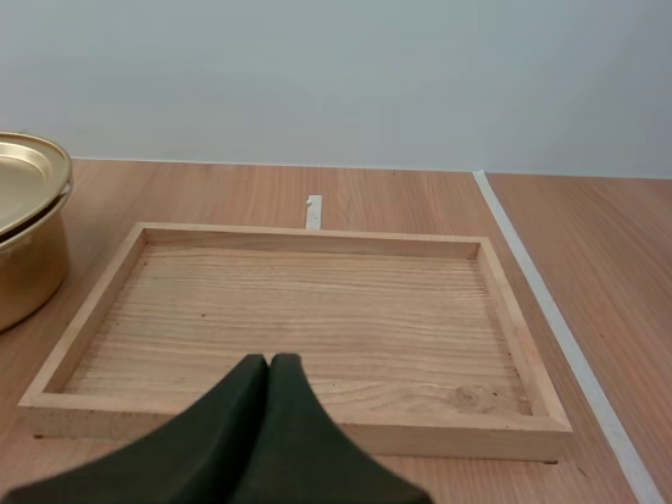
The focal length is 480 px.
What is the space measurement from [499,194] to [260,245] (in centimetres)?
23.8

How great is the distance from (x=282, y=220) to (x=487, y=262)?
6.69 inches

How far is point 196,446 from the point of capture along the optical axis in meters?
0.068

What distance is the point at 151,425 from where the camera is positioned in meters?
0.228

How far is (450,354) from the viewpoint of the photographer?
280 mm

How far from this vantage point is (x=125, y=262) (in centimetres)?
31.7

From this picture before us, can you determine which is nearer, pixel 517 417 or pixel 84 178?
pixel 517 417

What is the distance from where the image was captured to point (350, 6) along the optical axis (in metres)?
0.392

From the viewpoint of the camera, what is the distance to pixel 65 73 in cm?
42.7

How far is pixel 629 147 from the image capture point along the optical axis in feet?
1.539

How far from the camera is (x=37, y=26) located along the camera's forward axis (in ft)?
1.319

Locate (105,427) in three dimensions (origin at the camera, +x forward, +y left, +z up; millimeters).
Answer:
(230, 113, -86)

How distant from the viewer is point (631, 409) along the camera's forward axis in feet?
0.861

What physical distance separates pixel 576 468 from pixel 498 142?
31.9cm

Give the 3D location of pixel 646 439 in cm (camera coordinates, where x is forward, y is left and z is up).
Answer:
(24.7, -16.0, -9.7)

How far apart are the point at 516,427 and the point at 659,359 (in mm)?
132

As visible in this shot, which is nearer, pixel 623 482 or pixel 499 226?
pixel 623 482

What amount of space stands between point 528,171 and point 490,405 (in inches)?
12.12

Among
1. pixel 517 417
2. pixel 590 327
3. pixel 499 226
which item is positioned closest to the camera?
pixel 517 417

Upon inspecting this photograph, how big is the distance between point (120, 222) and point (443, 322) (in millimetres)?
273

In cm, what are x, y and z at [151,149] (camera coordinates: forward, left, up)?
(47.5, 18.7, 10.4)

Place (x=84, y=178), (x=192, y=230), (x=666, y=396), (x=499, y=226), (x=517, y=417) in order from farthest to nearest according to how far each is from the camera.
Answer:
(x=84, y=178), (x=499, y=226), (x=192, y=230), (x=666, y=396), (x=517, y=417)

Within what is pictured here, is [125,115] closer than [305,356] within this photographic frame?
No
